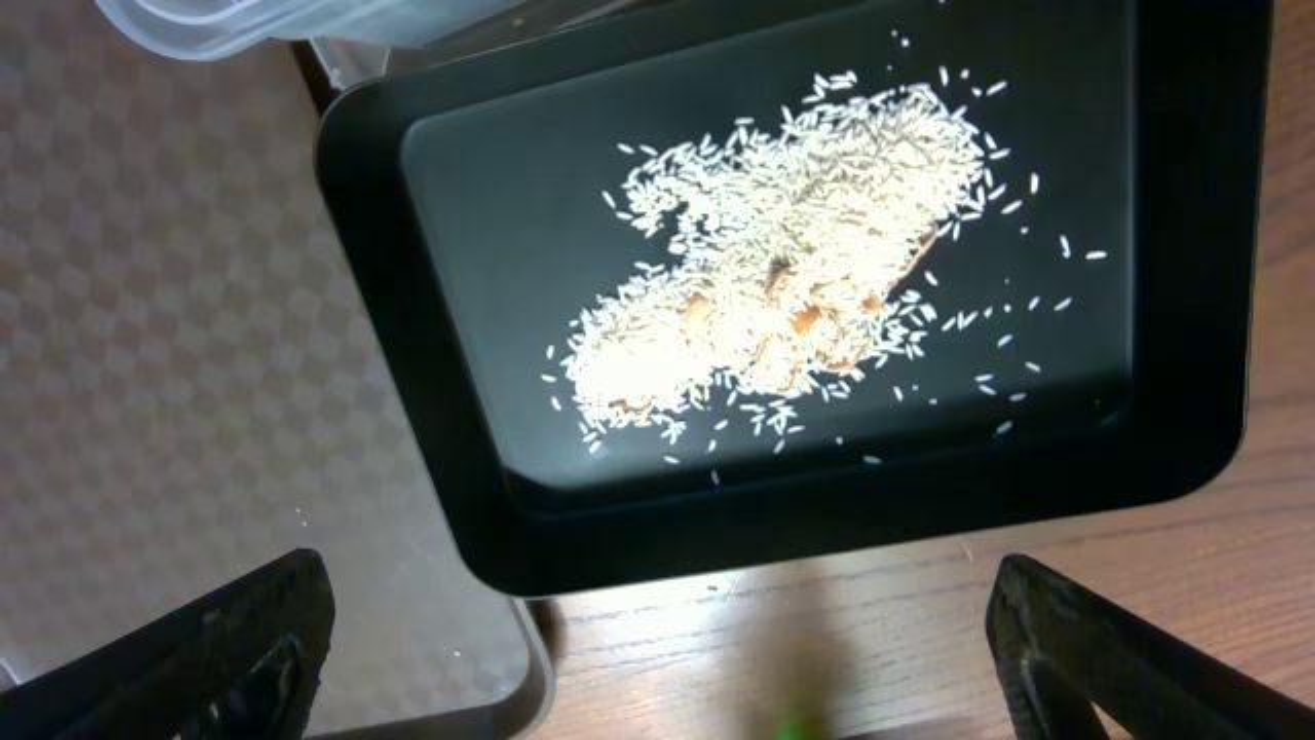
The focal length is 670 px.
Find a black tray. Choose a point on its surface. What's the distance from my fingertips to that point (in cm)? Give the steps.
Where the fingertips would meet: at (650, 612), depth ≈ 9.5 cm
Black tray: at (467, 157), depth ≈ 23.6 cm
Forward = object depth − fingertip depth = 23.6 − 9.5 = 14.1 cm
Right of the fingertips ≈ -6.5 cm
Down from the fingertips ≈ -11.0 cm
Total distance = √(forward² + right² + down²) = √(14.1² + (-6.5)² + (-11.0)²) = 19.0 cm
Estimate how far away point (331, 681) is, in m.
0.326
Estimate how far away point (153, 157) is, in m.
0.245
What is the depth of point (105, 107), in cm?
24.0
